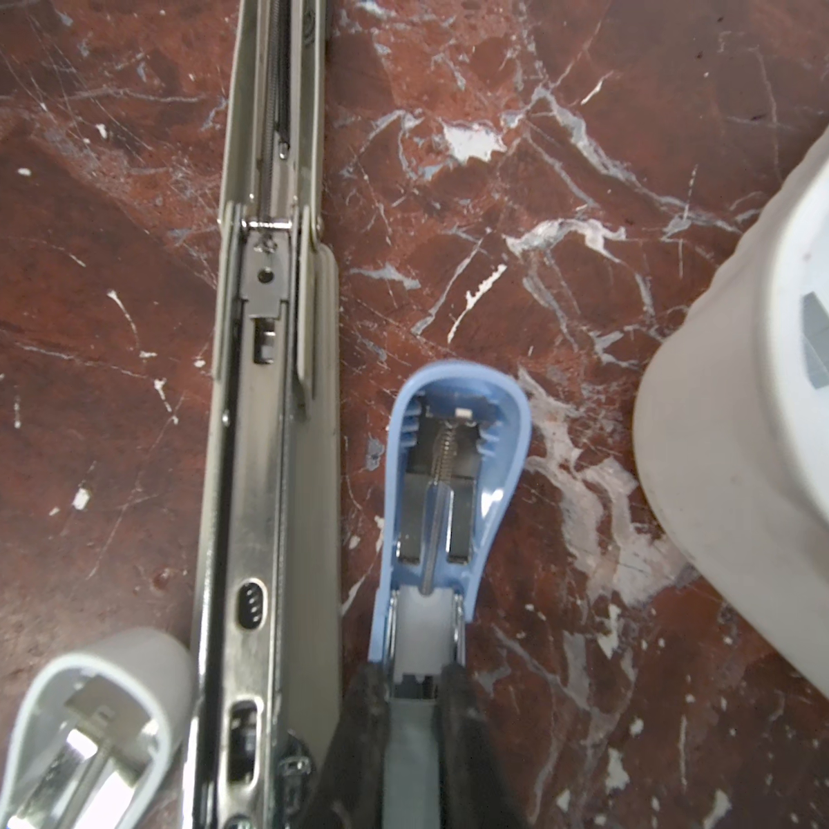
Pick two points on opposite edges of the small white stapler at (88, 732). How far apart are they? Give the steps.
True size ≈ 3.0 cm
Edge pixels: (17, 715), (177, 755)
Size in pixels = √((177 − 17)² + (755 − 715)²) = 165 px
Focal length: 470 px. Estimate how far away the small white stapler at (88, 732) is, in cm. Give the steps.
Depth = focal length × true size / size in pixels = 470 × 3.0 / 165 = 8.5 cm
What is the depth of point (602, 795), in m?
0.120
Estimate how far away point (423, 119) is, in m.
0.162
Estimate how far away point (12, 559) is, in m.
0.120
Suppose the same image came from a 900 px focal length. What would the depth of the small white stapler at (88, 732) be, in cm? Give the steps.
Depth = focal length × true size / size in pixels = 900 × 3.0 / 165 = 16.4 cm
